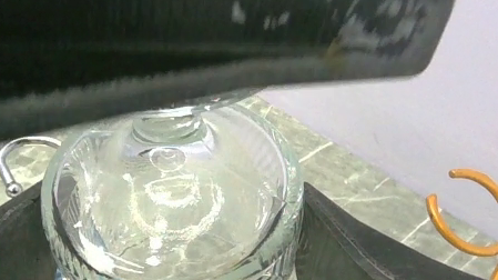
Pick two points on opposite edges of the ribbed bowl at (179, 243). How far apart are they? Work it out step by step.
Actual span ≈ 5.8 cm
Edge pixels: (51, 248), (296, 248)
Span in the image = 296 - 51 = 245 px
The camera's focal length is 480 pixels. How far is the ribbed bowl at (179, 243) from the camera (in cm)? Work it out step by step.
Depth = focal length · actual span / span in the image = 480 · 5.8 / 245 = 11.4 cm
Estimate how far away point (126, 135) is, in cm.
11.0
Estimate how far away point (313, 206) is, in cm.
12.3
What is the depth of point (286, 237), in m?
0.110
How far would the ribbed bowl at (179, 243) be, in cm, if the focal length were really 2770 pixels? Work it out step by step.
Depth = focal length · actual span / span in the image = 2770 · 5.8 / 245 = 65.6 cm
